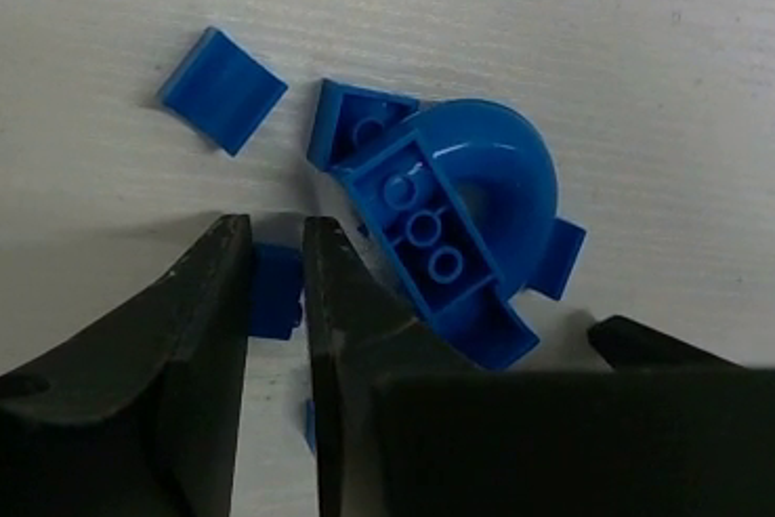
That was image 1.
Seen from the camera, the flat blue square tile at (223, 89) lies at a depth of 0.141 meters.
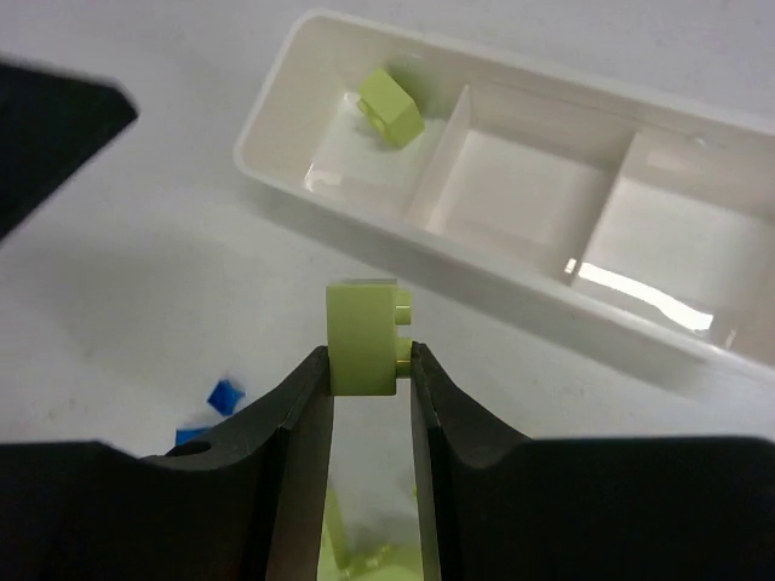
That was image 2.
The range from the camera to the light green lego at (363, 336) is 0.133 meters.
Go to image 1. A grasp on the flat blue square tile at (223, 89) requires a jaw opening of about 0.017 meters.
